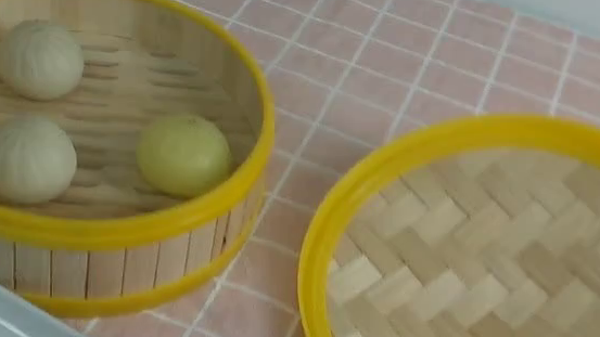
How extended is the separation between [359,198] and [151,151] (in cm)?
13.0

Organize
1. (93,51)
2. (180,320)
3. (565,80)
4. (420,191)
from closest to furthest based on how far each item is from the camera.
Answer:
(180,320), (420,191), (93,51), (565,80)

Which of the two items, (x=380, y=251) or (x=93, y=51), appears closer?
(x=380, y=251)

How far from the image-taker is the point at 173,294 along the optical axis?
546mm

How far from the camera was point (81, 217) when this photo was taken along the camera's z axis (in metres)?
0.550

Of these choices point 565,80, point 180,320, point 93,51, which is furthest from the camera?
point 565,80

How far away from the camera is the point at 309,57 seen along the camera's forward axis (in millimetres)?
749

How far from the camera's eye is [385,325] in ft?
1.800

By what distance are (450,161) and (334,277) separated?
0.104 m

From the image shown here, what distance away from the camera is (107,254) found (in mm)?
501

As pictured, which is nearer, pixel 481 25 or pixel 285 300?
pixel 285 300

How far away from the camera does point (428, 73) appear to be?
2.474 feet

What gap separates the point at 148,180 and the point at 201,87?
91mm

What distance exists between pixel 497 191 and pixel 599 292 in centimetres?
8.4

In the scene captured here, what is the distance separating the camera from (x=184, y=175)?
55.1 centimetres

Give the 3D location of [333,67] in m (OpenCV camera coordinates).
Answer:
(0.025, -0.075, 0.744)

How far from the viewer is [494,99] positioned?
29.20 inches

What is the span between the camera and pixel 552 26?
0.829 m

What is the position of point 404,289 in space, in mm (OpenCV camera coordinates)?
(59, 69, 565)

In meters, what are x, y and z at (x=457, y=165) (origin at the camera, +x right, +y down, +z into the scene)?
(0.094, -0.002, 0.603)

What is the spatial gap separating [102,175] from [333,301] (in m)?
0.156

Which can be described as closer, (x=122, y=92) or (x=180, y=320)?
(x=180, y=320)
